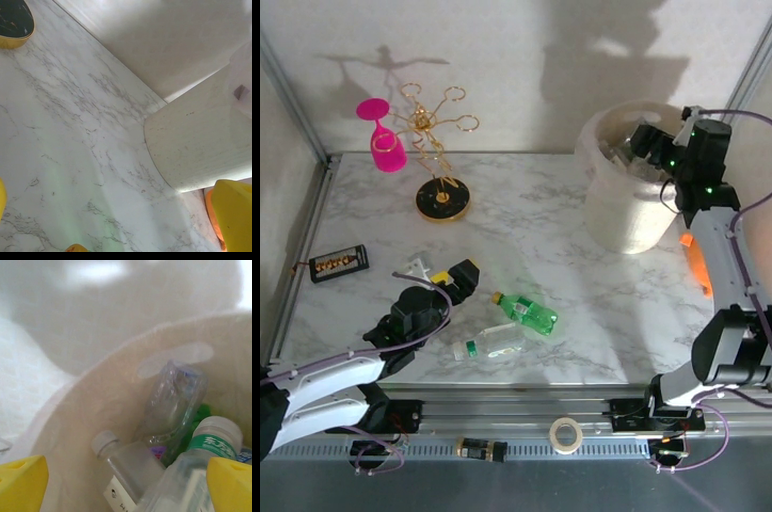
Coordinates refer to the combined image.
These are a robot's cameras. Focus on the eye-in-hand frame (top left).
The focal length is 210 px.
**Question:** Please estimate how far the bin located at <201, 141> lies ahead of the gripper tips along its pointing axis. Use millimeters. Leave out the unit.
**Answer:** 270

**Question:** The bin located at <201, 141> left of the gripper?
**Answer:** Nope

